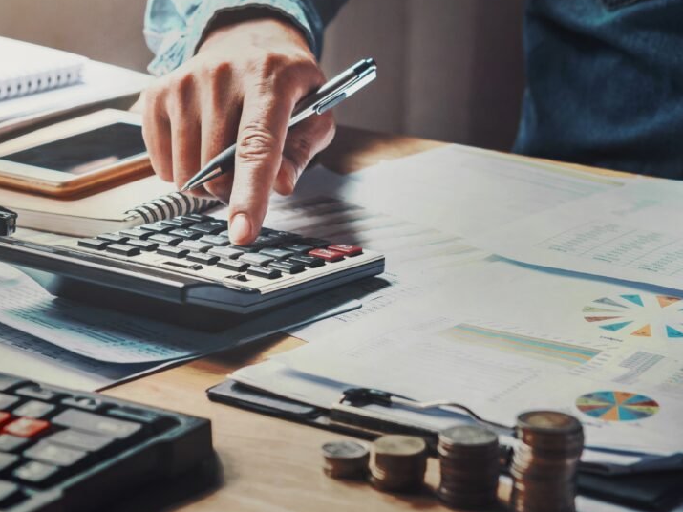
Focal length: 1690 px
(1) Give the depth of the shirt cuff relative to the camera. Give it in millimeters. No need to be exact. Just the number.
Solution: 1061
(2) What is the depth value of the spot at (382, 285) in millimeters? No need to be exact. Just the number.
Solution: 832
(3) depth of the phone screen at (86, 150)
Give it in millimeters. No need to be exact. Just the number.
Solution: 1029
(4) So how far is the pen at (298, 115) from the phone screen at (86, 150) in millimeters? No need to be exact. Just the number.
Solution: 156
